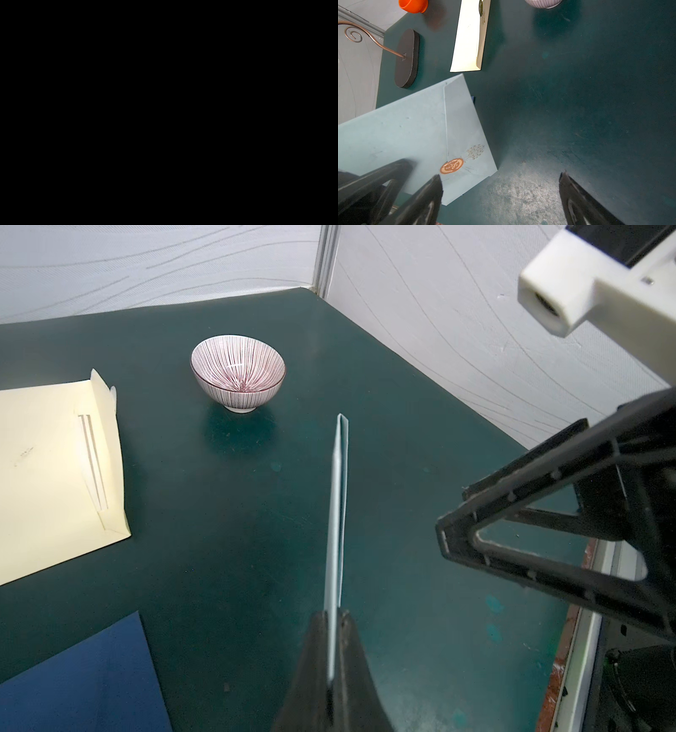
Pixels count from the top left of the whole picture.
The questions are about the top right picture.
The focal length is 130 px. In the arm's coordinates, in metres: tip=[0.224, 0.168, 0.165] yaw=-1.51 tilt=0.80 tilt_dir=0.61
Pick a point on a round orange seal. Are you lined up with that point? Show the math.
Round orange seal: at (452, 166)
Where the gripper would land, going straight down: (539, 156)
Error right in the image ~ -0.092 m
Error up in the image ~ -0.005 m
Image right, in the arm's axes = (cos(yaw), sin(yaw)) = (cos(-1.51), sin(-1.51)) = (0.061, -0.998)
Image up, in the arm's axes = (-sin(yaw), cos(yaw)) = (0.998, 0.061)
Move = error right * image right + error up * image up = -0.092 * (0.061, -0.998) + (-0.005) * (0.998, 0.061) = (-0.011, 0.092) m
Goal = tip + move = (0.224, 0.168) + (-0.011, 0.092) = (0.213, 0.260) m
Length of the move = sqrt((-0.011)**2 + 0.092**2) = 0.093 m
Lined up (within 0.02 m)? 0.093 >= 0.02, so no
